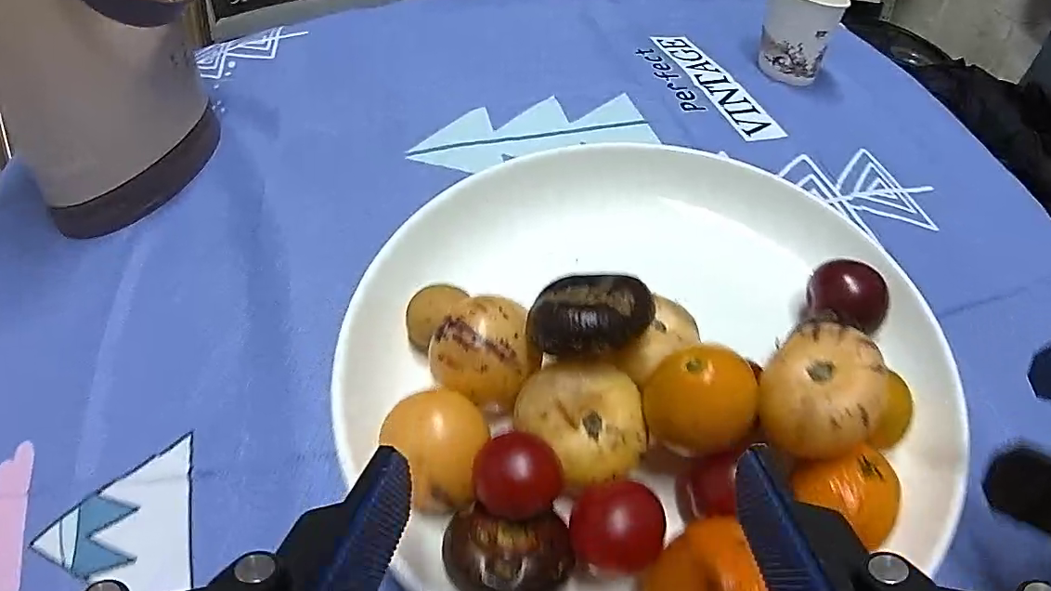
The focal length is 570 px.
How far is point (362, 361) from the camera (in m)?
0.204
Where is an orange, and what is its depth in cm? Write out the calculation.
Pixel: (703, 388)
Edge pixels: (643, 399), (757, 399)
Apparent size = 757 - 643 = 114 px
True size: about 3.6 cm
Depth = focal length * true size / apparent size = 570 * 3.6 / 114 = 18.0 cm
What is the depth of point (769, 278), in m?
0.276
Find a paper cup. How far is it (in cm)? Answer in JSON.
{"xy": [801, 15], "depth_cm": 38.4}
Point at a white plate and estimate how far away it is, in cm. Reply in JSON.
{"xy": [723, 238], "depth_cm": 28.8}
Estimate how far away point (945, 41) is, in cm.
131.1
